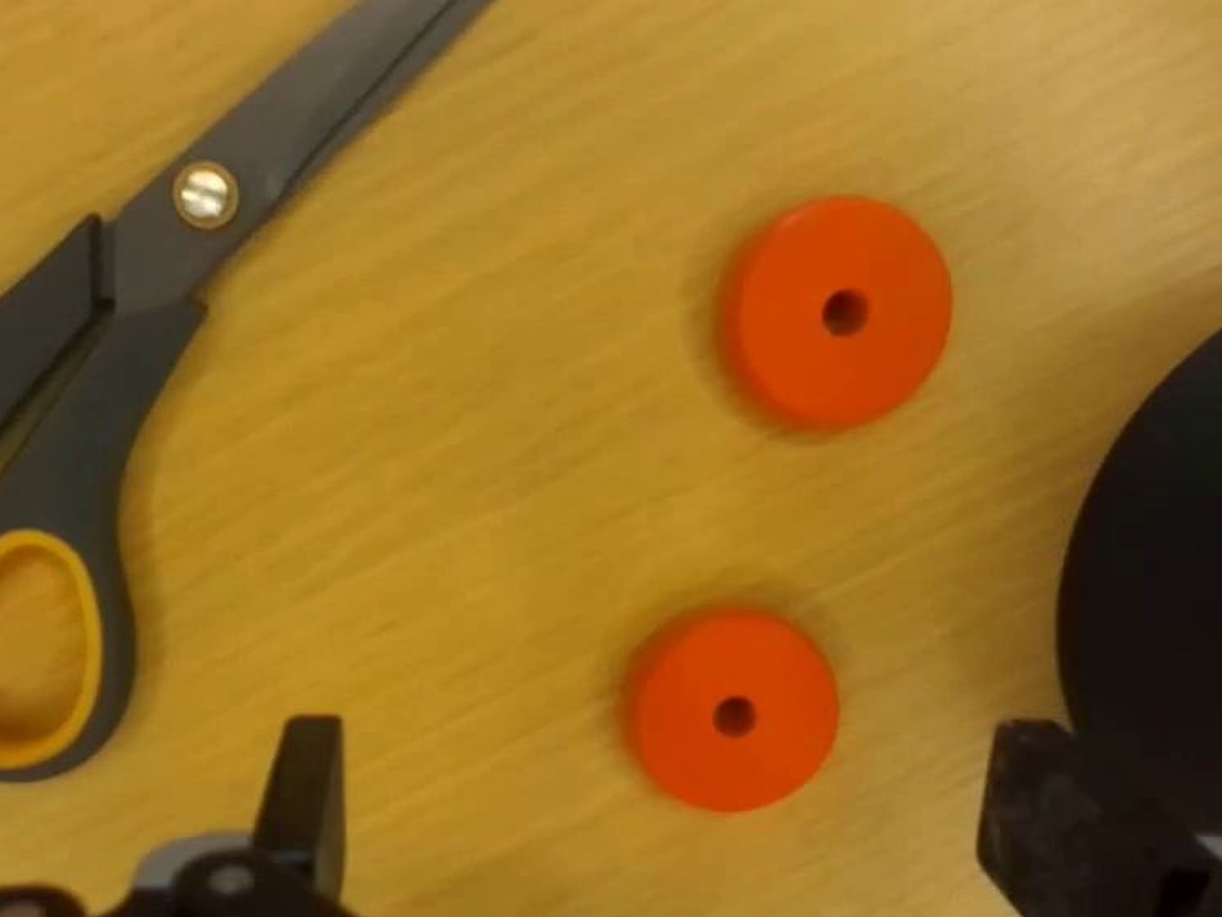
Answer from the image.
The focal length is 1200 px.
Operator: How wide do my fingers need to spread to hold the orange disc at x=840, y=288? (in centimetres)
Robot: around 3.7 centimeters
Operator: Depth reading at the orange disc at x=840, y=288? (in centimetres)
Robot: around 19.5 centimeters
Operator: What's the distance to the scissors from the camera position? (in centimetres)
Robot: around 19.2 centimeters
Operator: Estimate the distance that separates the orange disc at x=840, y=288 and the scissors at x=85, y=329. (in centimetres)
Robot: around 12.2 centimeters
